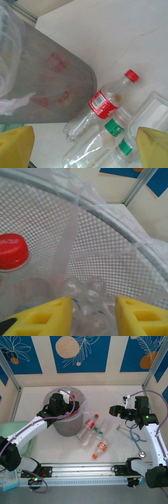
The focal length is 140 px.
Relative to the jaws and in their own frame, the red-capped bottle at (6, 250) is 67 mm to the left, 27 mm up and 26 mm forward.
